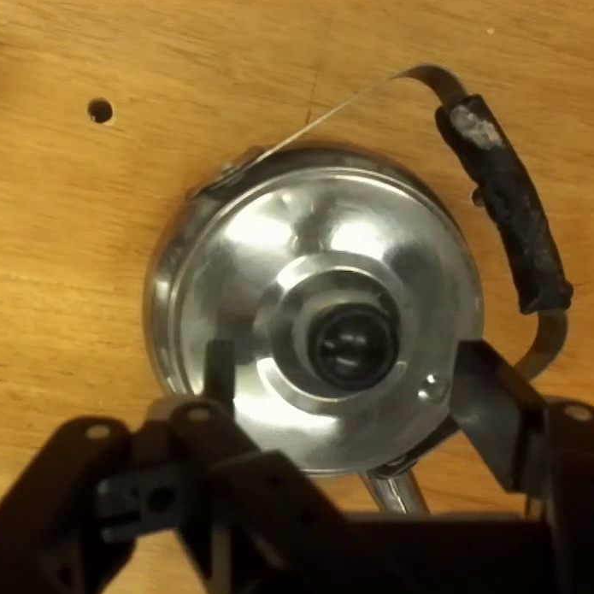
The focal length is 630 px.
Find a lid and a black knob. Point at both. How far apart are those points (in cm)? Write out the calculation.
Lid: at (313, 270), depth ≈ 18.2 cm
Black knob: at (355, 336), depth ≈ 17.6 cm
Difference across the image ≈ 2.2 cm
Depth difference = 18.2 - 17.6 = 0.6 cm
Straight-line distance = sqrt(difference across the image^2 + depth difference^2) = sqrt(2.2^2 + 0.6^2) = 2.3 cm
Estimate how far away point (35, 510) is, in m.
0.09
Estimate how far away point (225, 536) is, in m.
0.10
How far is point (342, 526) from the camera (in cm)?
8.5
